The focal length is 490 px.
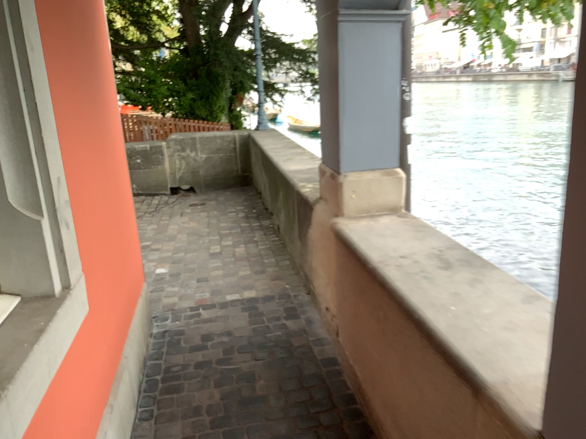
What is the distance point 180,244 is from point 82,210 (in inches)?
108

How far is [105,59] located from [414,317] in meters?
1.89

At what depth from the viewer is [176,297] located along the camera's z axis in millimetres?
3311

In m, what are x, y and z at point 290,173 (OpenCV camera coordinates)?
(0.02, -0.34, 3.66)

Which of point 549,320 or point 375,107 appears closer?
point 549,320

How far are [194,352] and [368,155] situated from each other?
54.0 inches

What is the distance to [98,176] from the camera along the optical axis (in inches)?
79.6

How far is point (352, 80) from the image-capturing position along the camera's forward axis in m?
2.34

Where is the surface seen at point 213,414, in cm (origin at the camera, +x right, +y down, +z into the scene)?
(-32, 83, 211)

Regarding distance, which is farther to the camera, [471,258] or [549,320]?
[471,258]

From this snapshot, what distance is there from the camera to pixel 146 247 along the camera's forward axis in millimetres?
4457

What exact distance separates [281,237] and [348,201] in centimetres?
171

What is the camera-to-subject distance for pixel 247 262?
3900 mm

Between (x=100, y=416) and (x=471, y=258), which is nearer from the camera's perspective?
(x=100, y=416)

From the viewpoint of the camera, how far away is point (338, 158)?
2504mm

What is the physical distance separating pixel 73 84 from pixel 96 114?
0.28 metres

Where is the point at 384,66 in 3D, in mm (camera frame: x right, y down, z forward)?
(482, -767, 2453)

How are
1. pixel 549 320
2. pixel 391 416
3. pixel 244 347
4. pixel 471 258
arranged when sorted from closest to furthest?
pixel 549 320 < pixel 391 416 < pixel 471 258 < pixel 244 347

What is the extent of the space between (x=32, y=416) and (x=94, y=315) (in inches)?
24.6

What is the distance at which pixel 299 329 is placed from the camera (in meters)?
2.79

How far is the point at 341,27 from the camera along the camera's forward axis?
226cm

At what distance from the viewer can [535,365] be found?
1.15m

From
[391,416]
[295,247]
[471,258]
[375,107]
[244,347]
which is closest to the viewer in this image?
[391,416]
